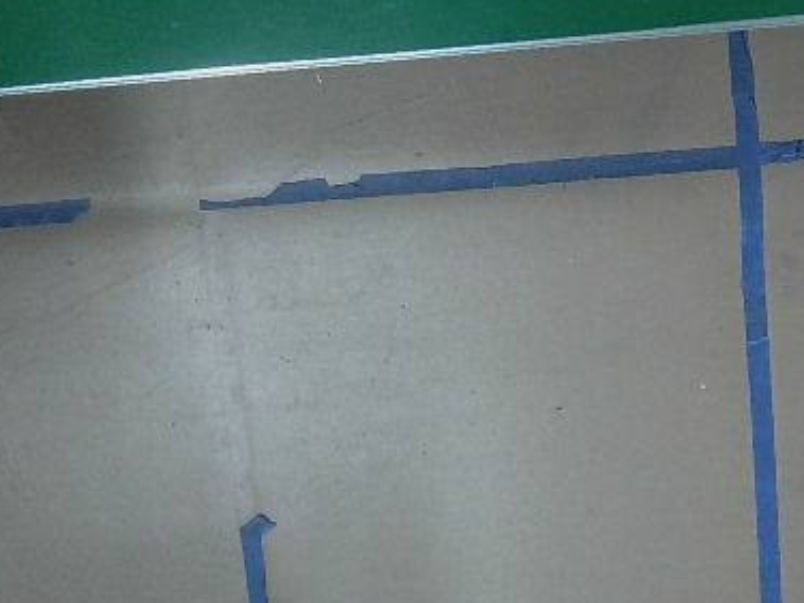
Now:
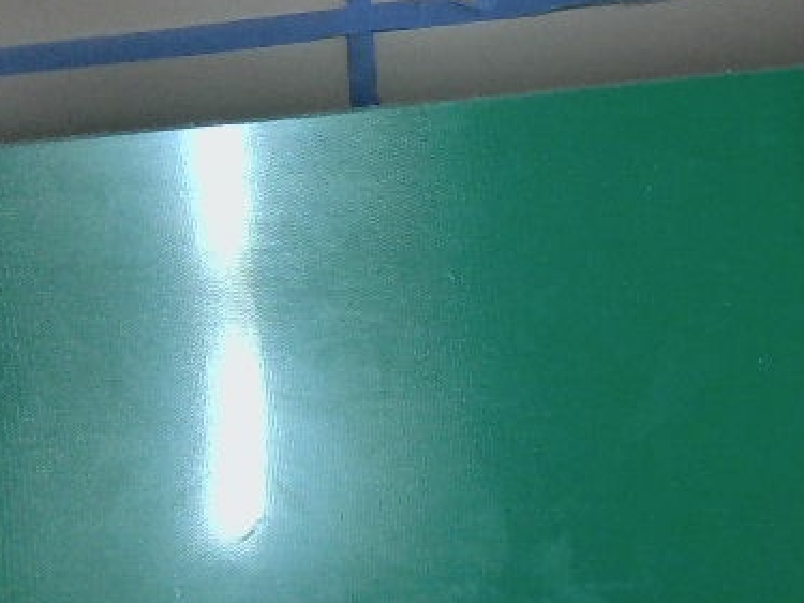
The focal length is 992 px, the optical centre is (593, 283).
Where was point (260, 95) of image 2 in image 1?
out of view
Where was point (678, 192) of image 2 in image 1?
out of view
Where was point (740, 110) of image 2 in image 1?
out of view
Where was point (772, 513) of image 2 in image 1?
out of view
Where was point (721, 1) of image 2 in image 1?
out of view
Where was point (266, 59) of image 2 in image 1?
out of view
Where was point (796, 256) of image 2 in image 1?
out of view
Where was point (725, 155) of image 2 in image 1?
out of view
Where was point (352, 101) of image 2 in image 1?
out of view
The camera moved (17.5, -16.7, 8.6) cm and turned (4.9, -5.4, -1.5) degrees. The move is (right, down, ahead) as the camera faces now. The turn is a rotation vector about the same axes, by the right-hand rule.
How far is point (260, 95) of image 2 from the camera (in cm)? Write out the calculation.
Same point in image 1: out of view, so can't triangulate
Depth by eye ≈ 34.2 cm
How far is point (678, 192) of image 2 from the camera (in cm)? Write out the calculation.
Same point in image 1: out of view, so can't triangulate
Depth by eye ≈ 25.8 cm
